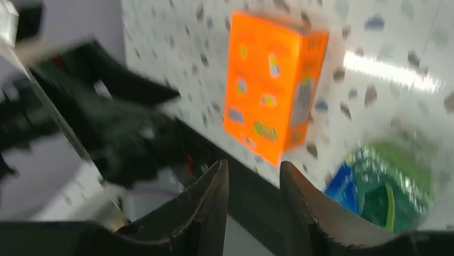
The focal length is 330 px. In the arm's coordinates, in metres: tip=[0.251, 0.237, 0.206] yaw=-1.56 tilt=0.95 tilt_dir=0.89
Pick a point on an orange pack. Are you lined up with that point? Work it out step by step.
Orange pack: at (276, 55)
Going straight down, the gripper lands at: (424, 97)
Error right in the picture ≈ -0.129 m
Error up in the picture ≈ 0.027 m
Picture right, in the arm's axes = (cos(yaw), sin(yaw)) = (cos(-1.56), sin(-1.56)) = (0.011, -1.000)
Picture up, in the arm's axes = (-sin(yaw), cos(yaw)) = (1.000, 0.011)
Move = error right × picture right + error up × picture up = -0.129 × (0.011, -1.000) + 0.027 × (1.000, 0.011) = (0.026, 0.129) m
Target = tip + move = (0.251, 0.237) + (0.026, 0.129) = (0.277, 0.366) m
Length of the move = √(0.026² + 0.129²) = 0.132 m
Lined up (within 0.02 m)? 0.132 ≥ 0.02, so no
